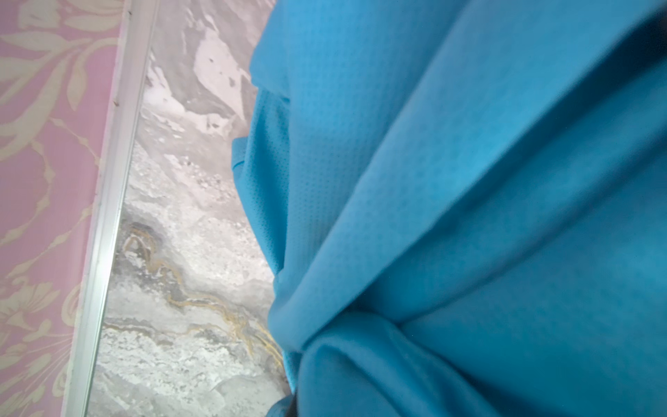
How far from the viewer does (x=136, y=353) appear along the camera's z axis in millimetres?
143

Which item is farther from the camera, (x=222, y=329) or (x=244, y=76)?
(x=222, y=329)

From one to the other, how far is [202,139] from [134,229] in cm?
6.4

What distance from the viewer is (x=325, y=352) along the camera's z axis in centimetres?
6.0

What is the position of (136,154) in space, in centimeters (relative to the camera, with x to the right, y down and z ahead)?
(-10.2, -2.4, 12.2)

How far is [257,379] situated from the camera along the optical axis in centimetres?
13.4

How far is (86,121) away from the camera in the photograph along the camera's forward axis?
162mm

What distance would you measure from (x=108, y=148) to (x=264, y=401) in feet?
0.662

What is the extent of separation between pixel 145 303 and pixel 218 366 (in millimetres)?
55

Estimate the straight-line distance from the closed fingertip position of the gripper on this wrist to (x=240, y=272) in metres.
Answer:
0.059

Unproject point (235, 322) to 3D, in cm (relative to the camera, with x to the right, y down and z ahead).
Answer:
(-5.3, 6.1, 13.0)

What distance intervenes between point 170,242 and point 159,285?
0.026m

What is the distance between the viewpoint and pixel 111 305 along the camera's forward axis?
14.0 cm

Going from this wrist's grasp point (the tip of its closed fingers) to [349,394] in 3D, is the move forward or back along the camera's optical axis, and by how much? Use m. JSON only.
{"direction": "back", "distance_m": 0.041}

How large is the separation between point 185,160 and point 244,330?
0.299 feet

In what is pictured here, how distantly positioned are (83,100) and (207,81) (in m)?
0.117

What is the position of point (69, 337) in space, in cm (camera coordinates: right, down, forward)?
(-23.6, 11.2, 21.1)

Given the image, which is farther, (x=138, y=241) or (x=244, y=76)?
(x=138, y=241)

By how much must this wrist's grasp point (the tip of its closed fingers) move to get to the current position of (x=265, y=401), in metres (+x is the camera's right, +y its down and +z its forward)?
(-0.037, 0.056, 0.042)

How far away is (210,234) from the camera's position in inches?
4.85

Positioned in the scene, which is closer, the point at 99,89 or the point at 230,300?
the point at 230,300

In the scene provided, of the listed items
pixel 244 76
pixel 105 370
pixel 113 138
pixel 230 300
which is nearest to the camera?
pixel 244 76

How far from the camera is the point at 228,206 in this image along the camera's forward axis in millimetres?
119

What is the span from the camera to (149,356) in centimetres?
14.2

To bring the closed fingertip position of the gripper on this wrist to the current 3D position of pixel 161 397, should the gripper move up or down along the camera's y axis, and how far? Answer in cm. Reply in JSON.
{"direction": "down", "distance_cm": 6.2}

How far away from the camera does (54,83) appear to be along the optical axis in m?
0.139

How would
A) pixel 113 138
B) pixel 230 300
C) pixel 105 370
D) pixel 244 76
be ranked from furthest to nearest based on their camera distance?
1. pixel 113 138
2. pixel 105 370
3. pixel 230 300
4. pixel 244 76
